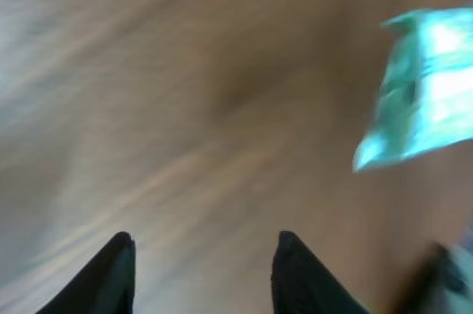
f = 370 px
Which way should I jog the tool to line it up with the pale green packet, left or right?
Right
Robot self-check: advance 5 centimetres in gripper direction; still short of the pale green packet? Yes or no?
Yes
